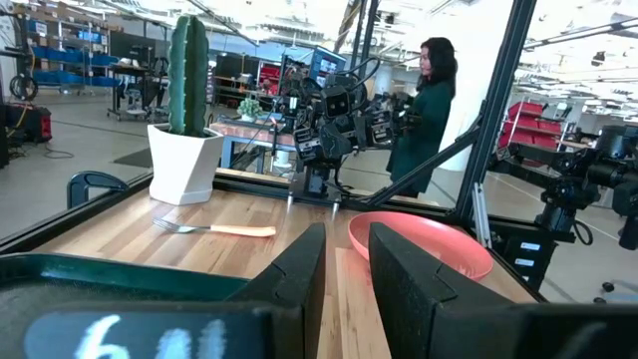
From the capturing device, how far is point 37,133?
3.585 metres

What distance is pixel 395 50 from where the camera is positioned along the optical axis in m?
4.673

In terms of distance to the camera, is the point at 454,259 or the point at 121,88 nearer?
the point at 454,259

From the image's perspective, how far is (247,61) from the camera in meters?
4.491

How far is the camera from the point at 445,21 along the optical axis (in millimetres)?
4325

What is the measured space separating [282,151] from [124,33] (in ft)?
13.643

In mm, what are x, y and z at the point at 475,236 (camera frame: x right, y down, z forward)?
(334, 118, 698)

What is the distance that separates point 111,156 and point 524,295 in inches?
168.37

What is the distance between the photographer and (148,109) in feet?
16.158

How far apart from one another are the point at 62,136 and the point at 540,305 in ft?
17.795

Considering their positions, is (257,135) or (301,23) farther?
(301,23)

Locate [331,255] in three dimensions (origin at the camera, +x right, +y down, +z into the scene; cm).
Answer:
(1.7, 12.0, 52.9)

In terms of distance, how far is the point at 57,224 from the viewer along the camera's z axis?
46.2 cm

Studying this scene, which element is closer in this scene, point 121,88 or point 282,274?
point 282,274

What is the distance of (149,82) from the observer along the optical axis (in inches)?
186.20

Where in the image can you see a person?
[424,110]

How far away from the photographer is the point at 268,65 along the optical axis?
14.334ft

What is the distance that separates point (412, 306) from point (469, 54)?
4.636 metres
